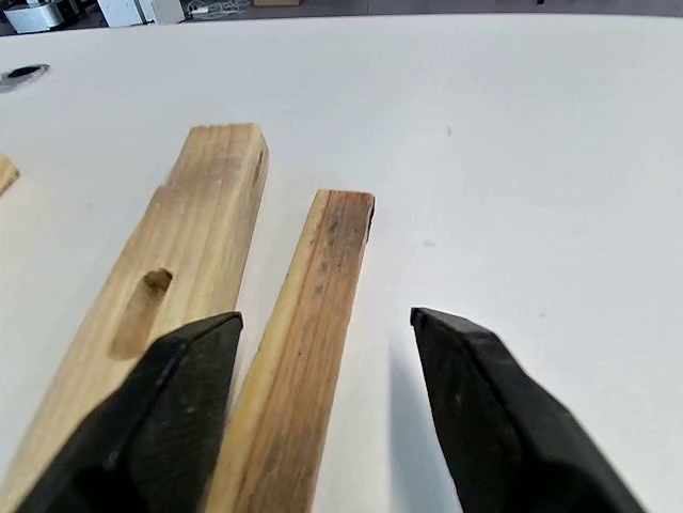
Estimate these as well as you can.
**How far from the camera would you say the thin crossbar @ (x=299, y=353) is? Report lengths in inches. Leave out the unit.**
3.9

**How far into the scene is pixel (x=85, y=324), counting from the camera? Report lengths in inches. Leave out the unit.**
4.2

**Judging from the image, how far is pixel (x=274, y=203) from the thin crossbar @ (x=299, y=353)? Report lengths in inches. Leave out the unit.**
3.3

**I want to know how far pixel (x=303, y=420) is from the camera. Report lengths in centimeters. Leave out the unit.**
9.0

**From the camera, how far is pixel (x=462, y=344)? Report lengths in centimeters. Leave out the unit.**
7.0

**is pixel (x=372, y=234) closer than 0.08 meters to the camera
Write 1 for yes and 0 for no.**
0

